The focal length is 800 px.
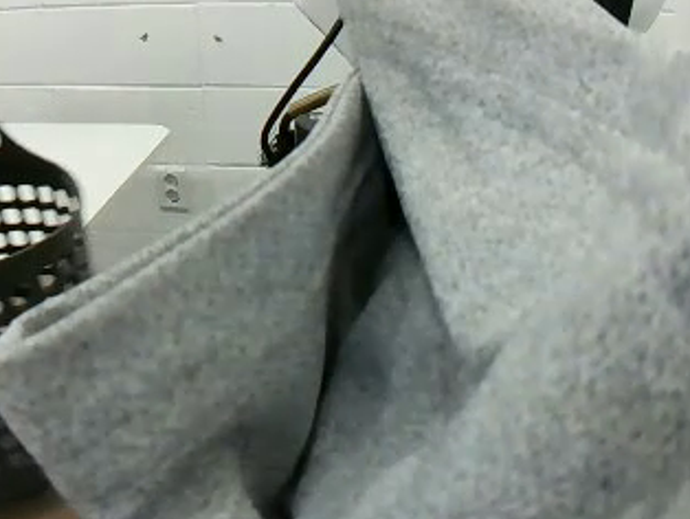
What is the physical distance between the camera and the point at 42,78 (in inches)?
67.38

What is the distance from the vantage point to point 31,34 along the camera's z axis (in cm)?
167.0

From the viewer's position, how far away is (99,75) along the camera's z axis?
1698 mm

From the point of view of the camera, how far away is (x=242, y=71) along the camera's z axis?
1.670m

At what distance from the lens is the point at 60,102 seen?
1734 millimetres

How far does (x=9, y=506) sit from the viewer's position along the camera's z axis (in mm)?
539
